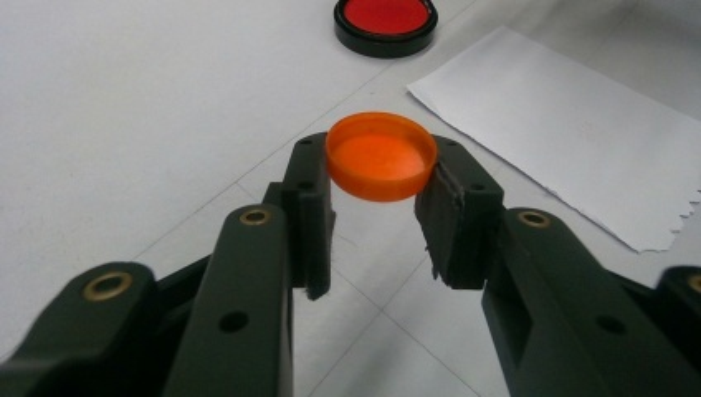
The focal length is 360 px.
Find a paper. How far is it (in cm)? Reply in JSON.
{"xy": [607, 146], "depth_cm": 19.1}
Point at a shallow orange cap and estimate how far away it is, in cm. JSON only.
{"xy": [381, 148], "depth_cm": 10.6}
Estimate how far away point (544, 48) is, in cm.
23.7
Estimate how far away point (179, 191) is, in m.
0.171
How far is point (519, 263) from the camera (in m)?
0.070
